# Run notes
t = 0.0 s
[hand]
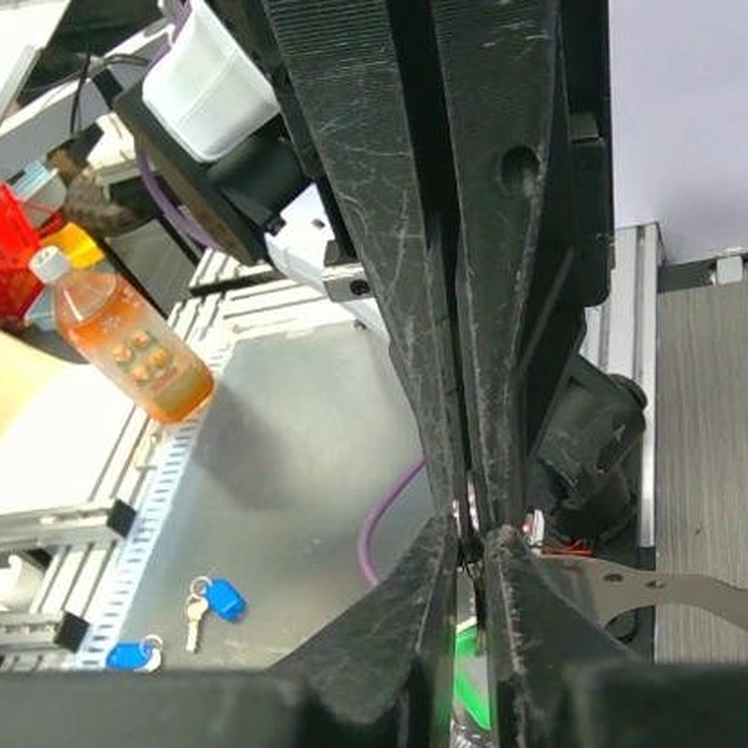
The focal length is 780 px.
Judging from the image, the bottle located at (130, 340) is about 20.3 cm long.
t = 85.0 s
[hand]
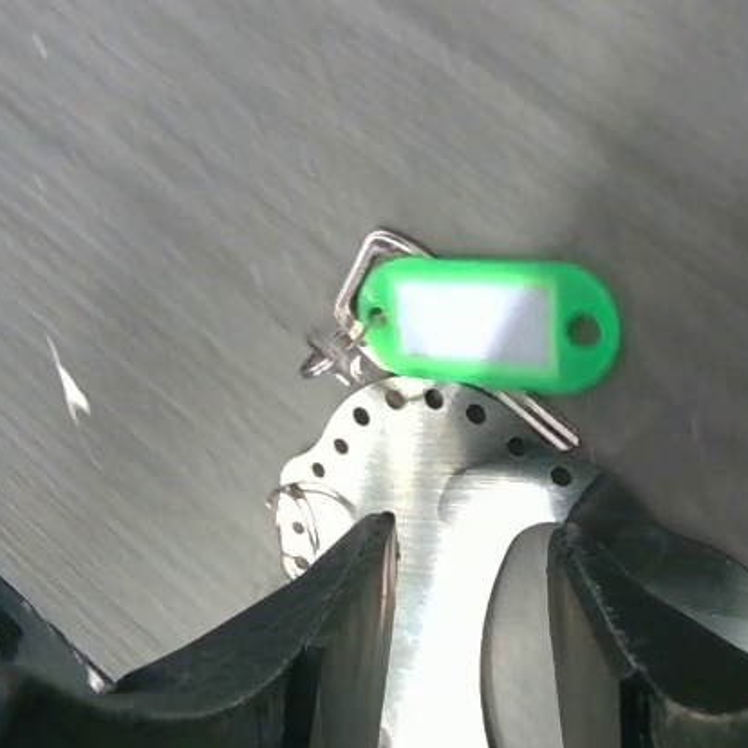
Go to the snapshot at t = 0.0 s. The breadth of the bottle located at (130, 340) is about 7.8 cm.
